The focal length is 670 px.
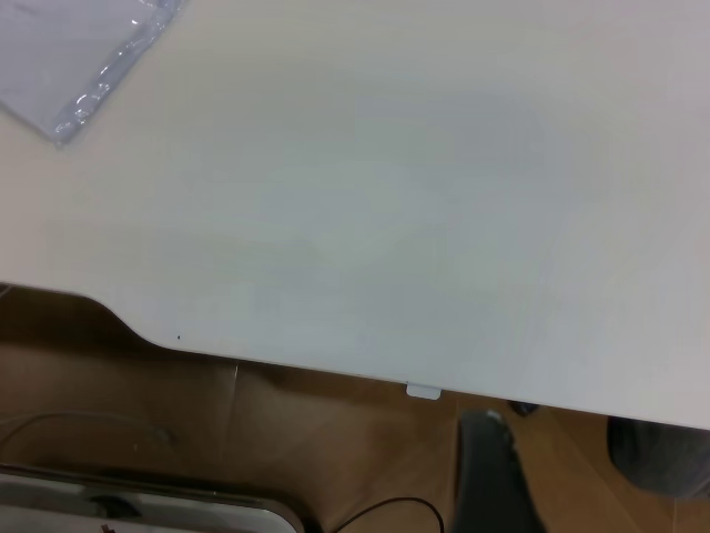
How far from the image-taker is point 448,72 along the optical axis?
462 mm

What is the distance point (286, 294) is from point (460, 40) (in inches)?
8.32

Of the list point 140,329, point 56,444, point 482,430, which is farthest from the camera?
point 56,444

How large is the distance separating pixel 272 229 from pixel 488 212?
0.144m

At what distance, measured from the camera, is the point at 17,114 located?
17.52 inches

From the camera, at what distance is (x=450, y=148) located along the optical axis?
45.5 centimetres

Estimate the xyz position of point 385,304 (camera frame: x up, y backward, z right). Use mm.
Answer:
(-21, -437, 24)

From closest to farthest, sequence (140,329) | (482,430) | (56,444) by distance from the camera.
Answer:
(482,430), (140,329), (56,444)

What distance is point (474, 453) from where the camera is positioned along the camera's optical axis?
0.345 feet

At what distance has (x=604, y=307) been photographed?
0.443 m

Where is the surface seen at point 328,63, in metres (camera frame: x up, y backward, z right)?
(0.141, -0.459, -0.014)

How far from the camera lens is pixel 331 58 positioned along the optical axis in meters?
0.460

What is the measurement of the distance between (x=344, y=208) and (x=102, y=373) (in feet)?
3.085

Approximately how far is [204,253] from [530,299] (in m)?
0.214

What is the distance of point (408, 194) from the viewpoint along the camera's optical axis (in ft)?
1.473

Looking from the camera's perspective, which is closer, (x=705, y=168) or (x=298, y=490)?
(x=705, y=168)

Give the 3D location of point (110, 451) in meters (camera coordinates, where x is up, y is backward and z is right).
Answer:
(-0.324, -1.230, -0.431)

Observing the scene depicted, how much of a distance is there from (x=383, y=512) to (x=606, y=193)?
3.053ft

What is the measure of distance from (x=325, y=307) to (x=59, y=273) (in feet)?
0.558

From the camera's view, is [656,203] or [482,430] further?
[656,203]

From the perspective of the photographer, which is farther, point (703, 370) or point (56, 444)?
point (56, 444)

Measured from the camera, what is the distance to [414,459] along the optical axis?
4.091ft

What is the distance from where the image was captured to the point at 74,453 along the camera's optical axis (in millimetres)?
1229
